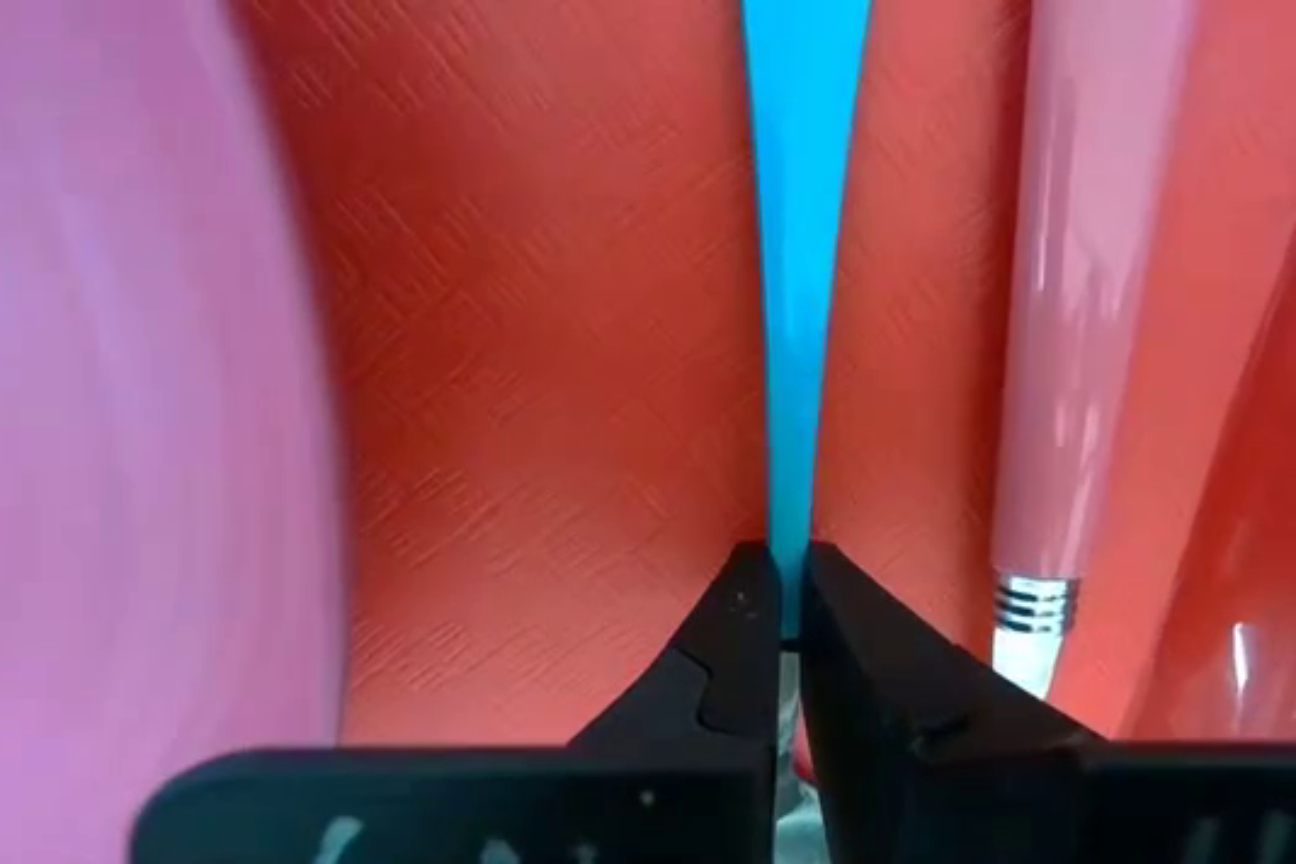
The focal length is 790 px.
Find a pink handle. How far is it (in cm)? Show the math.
Position in the image: (1105, 52)
Edge pixels: (1015, 272), (1140, 293)
Apparent size = √((1140 - 1015)² + (293 - 272)²) = 127 px
Real size ≈ 1.5 cm
Depth = focal length · real size / apparent size = 790 · 1.5 / 127 = 9.3 cm
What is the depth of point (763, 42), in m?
0.09
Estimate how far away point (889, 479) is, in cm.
11.1
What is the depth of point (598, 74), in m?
0.09
